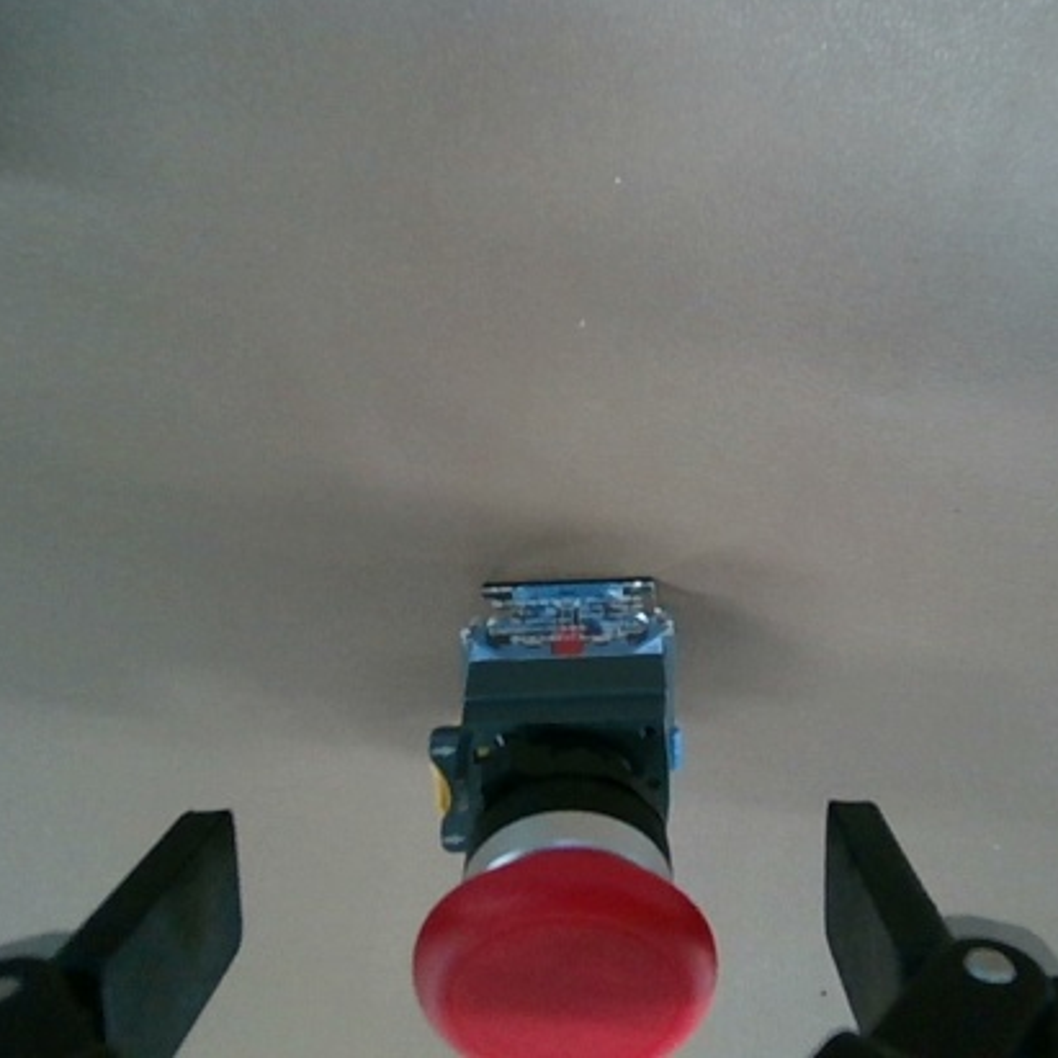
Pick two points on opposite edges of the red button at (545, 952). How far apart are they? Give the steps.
Physical size ≈ 3.8 cm
Endpoints: (415, 952), (716, 952)
Size in the image = 716 - 415 = 301 px
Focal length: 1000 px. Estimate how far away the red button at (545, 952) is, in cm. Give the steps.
Distance = focal length * physical size / size in the image = 1000 * 3.8 / 301 = 12.6 cm
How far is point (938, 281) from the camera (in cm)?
16.6
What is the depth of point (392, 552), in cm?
18.4
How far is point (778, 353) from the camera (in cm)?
17.1
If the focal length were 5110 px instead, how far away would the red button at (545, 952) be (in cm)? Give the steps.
Distance = focal length * physical size / size in the image = 5110 * 3.8 / 301 = 64.5 cm
